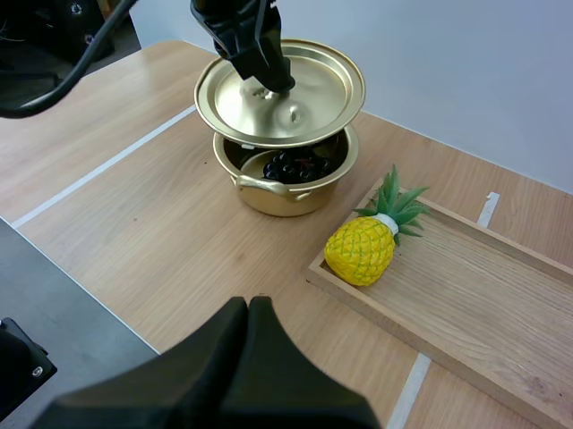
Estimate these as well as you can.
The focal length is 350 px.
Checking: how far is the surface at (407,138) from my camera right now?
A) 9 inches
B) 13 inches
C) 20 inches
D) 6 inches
C) 20 inches
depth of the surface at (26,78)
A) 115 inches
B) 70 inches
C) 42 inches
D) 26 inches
B) 70 inches
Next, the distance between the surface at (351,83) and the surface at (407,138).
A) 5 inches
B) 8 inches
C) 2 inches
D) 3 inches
B) 8 inches
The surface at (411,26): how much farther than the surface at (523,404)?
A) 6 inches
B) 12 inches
A) 6 inches
